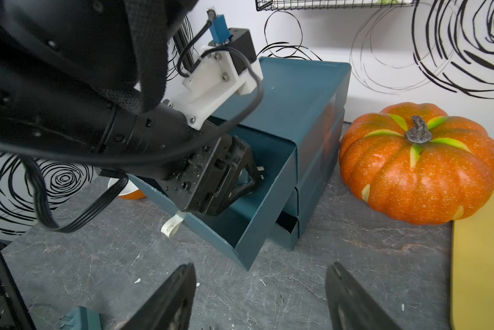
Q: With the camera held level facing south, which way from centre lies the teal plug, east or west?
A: East.
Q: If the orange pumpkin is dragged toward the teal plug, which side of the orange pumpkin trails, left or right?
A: Right.
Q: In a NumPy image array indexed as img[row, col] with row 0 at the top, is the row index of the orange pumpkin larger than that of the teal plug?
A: No.
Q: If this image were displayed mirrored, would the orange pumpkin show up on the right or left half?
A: Left.
